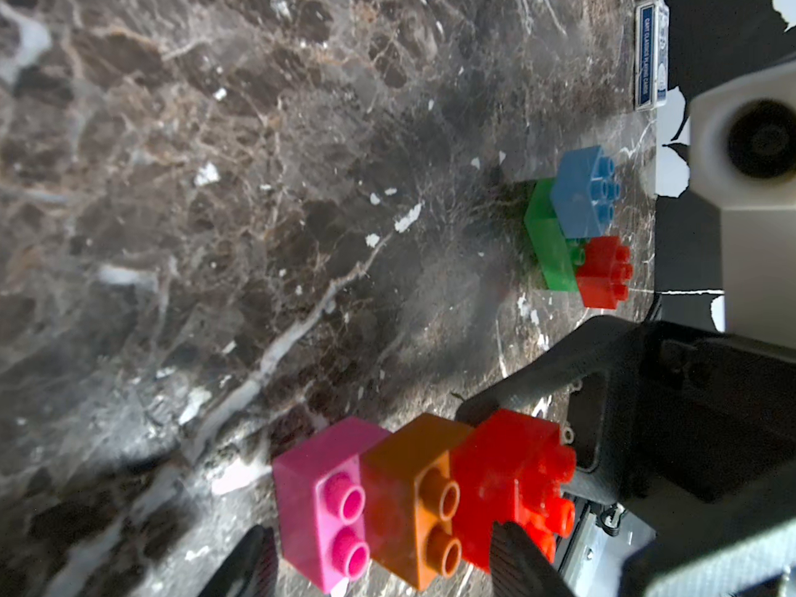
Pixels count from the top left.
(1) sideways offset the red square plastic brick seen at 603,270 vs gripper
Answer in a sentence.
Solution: The sideways correction needed to align the end effector with the red square plastic brick seen at 603,270 is 5.4 inches to the right.
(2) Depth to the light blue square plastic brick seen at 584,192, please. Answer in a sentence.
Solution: The z-distance from the camera to the light blue square plastic brick seen at 584,192 is 8.2 inches.
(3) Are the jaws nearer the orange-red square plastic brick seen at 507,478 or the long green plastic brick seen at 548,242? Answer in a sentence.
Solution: Out of the orange-red square plastic brick seen at 507,478 and the long green plastic brick seen at 548,242, the TCP is closer to the orange-red square plastic brick.
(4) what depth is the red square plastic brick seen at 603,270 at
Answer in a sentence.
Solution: The distance from the camera to the red square plastic brick seen at 603,270 is 9.9 inches.
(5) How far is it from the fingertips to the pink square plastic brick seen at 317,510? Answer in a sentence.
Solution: The gap from the gripper tips to the pink square plastic brick seen at 317,510 is around 0.8 inches.
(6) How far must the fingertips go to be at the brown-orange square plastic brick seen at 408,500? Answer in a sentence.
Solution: Measured at the fingertips, my distance to the brown-orange square plastic brick seen at 408,500 is 0.5 inches.
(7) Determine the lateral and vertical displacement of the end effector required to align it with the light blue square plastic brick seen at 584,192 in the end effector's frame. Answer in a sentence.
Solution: Move the gripper 4.1 inches to the right and 1.6 inches up.
